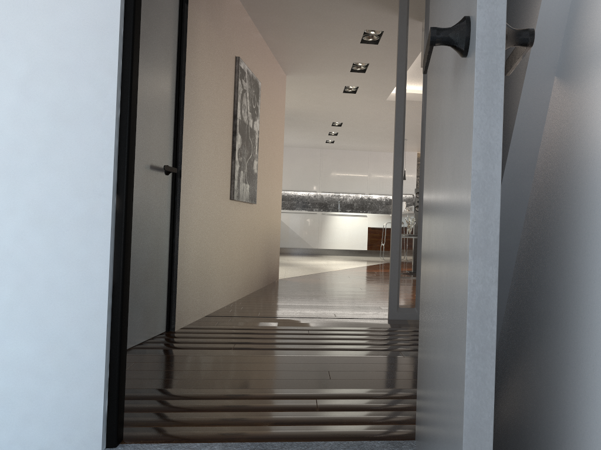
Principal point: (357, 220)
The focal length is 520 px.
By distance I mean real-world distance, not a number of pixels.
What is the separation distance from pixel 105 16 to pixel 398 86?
2.59 m

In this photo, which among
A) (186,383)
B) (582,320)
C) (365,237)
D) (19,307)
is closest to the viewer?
(582,320)

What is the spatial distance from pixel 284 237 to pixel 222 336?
8.74 metres

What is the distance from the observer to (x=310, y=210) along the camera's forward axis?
1248 cm

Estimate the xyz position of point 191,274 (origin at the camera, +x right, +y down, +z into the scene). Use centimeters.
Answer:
(-108, 36, 336)

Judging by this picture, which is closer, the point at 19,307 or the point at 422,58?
the point at 19,307

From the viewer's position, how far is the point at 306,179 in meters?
12.2

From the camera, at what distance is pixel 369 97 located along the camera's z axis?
724 cm

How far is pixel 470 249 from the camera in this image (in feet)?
2.30

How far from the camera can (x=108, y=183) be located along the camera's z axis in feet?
4.86

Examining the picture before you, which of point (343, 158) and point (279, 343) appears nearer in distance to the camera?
point (279, 343)

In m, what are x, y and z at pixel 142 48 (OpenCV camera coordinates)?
(-1.12, -0.89, 2.68)

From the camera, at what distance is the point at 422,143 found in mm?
3848

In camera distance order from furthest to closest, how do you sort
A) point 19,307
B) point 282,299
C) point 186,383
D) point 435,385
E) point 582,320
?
point 282,299 > point 186,383 > point 19,307 > point 435,385 > point 582,320

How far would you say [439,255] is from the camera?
42.4 inches

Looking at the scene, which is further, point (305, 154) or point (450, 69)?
point (305, 154)

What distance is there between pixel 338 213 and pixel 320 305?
758 centimetres

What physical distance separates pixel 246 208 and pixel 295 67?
213 cm

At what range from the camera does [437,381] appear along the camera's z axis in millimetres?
1040

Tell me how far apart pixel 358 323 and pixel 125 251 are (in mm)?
2284

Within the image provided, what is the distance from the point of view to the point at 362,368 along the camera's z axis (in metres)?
2.44

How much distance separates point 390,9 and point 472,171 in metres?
3.99

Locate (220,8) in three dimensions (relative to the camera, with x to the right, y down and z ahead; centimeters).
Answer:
(-99, -155, 377)
